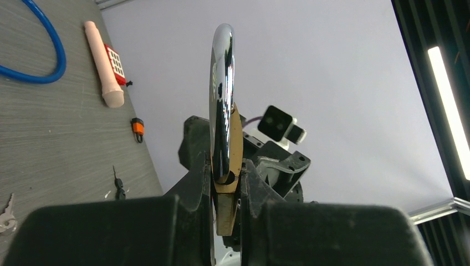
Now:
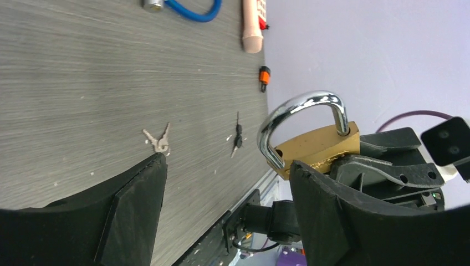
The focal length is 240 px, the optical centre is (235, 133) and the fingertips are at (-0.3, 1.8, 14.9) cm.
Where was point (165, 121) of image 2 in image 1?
[6, 193]
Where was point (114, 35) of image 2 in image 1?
out of view
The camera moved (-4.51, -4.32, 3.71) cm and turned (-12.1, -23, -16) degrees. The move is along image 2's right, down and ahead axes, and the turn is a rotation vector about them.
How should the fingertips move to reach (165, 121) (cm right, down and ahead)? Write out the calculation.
Match in image 1: (6, 193)
Lens distortion: small
Corrected for the turn = (6, 193) rotated by (12.1, 23, 16) degrees = (145, 95)
Parallax in y = 95 - 121 = -26 px
Pixels from centre = 95 - 133 = -38 px
Depth = (focal length × move down - pixels from centre × move ahead) / parallax = (240 × (-4.32) - (-38) × 3.71) / (-26) = (-1036.8 - (-140.98)) / (-26) = -895.82 / (-26) = 34.5 cm
Right of the camera = (x - centre x) × depth / focal length = (165 - 235) × 34.5 / 240 = -10.1 cm
Down from the camera = (y - centre y) × depth / focal length = (121 - 133) × 34.5 / 240 = -1.7 cm
From the fingertips = (right, down, depth) - fingertips = (-10.1, -1.7, 34.5) - (-0.3, 1.8, 14.9) = (-9.8, -3.5, 19.6) cm
Between the fingers? no
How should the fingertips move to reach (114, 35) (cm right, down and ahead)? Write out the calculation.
Match in image 1: out of view, so can't triangulate
Estimated depth ≈ 27.2 cm
Right of the camera = (x - centre x) × depth / focal length = (114 - 235) × 27.2 / 240 = -13.7 cm
Down from the camera = (y - centre y) × depth / focal length = (35 - 133) × 27.2 / 240 = -11.1 cm
From the fingertips = (right, down, depth) - fingertips = (-13.7, -11.1, 27.2) - (-0.3, 1.8, 14.9) = (-13.4, -12.9, 12.3) cm
Between the fingers? no
